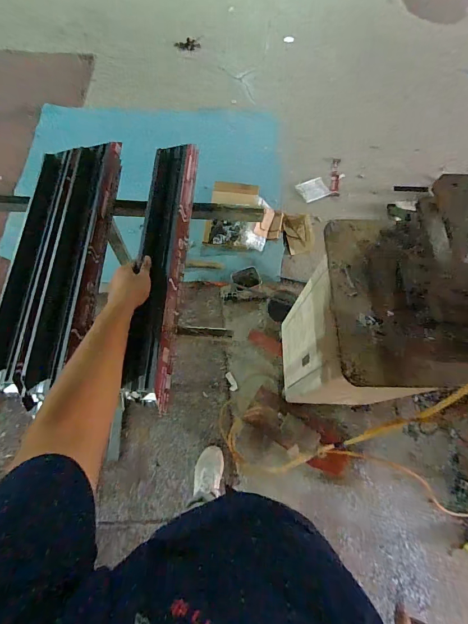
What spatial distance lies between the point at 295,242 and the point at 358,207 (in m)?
0.525

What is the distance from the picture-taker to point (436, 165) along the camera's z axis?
210.4 cm

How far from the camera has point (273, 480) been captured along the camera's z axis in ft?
4.698

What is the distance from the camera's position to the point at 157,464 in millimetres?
1467

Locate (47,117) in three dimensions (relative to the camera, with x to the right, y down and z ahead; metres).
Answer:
(-1.174, -1.236, 1.943)

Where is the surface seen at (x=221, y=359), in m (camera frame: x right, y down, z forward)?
(-0.068, 0.210, 1.581)

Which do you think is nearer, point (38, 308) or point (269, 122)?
point (38, 308)

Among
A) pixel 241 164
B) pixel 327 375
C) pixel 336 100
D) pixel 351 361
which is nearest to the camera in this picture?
pixel 351 361

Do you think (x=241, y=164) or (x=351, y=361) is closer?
(x=351, y=361)

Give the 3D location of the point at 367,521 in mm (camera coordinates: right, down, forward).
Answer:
(530, 833, 1460)

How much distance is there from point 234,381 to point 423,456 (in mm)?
876

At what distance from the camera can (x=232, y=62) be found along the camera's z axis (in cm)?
234.3

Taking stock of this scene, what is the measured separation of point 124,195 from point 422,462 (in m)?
2.135

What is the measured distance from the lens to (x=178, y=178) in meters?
0.724

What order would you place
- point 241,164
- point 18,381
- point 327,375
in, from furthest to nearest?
point 241,164 > point 327,375 > point 18,381

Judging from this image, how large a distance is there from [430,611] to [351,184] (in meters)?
2.056

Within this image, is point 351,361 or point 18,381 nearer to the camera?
point 18,381

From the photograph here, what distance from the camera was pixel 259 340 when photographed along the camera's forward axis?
165.6 centimetres

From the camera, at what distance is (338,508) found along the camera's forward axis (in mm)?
1453

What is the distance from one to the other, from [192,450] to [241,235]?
1.072 m

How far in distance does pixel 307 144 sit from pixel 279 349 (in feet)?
4.458

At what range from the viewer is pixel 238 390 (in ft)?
5.134

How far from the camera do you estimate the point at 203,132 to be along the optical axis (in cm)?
219.1
